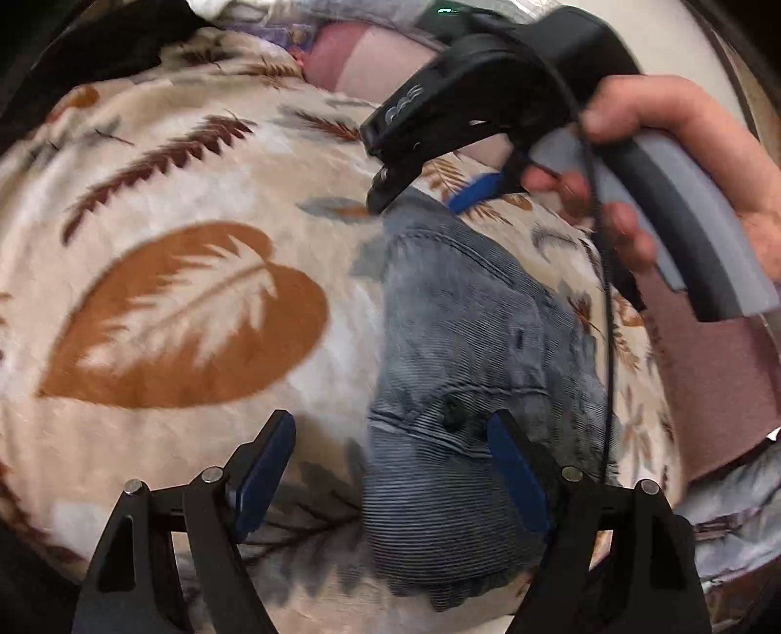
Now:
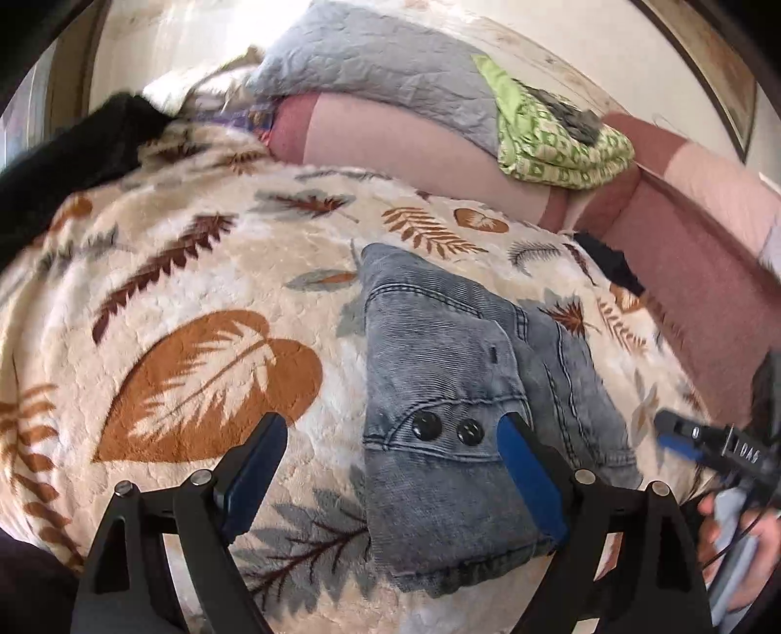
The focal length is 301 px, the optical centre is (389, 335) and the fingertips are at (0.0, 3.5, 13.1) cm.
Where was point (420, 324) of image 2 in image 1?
[454, 285]
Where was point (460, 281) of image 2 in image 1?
[494, 245]
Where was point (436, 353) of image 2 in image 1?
[466, 325]
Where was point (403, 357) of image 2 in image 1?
[434, 322]
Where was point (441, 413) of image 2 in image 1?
[466, 401]
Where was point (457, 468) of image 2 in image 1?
[469, 466]
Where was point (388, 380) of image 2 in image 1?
[415, 347]
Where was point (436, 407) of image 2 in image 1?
[463, 394]
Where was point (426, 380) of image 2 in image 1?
[456, 358]
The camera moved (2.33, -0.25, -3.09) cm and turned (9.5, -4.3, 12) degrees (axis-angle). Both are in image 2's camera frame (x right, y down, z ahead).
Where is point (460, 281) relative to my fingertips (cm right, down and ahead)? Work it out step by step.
Same point in image 1: (494, 245)
Lens distortion: too large to triangulate
Depth by eye: about 20.9 cm
Right of the camera: about 5.1 cm
Down from the camera: about -3.9 cm
From the fingertips = (right, down, depth) - fingertips = (5.1, -3.9, 20.9) - (0.0, 3.5, 13.1) = (5.1, -7.4, 7.8) cm
Would closing now pinch that exact spot? no
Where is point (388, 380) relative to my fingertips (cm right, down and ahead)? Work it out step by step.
Same point in image 1: (415, 347)
Lens distortion: small
With the camera's turn undone = (415, 347) rotated by (-9.5, 4.3, -12) degrees = (446, 389)
Parallax in x = 446 - 388 = 58 px
Pixels from centre = 446 - 389 = 57 px
Depth = (focal length * move right - pixels from centre * move ahead) / parallax = (301 * 2.33 - 57 * (-3.09)) / 58 = (701.33 - (-176.13)) / 58 = 877.46 / 58 = 15.1 cm
Right of the camera = (x - centre x) * depth / focal length = (388 - 389) * 15.1 / 301 = -0.1 cm
Down from the camera = (y - centre y) * depth / focal length = (380 - 335) * 15.1 / 301 = 2.3 cm
From the fingertips = (right, down, depth) - fingertips = (-0.1, 2.3, 15.1) - (0.0, 3.5, 13.1) = (-0.1, -1.2, 2.0) cm
Would closing now pinch that exact spot? no
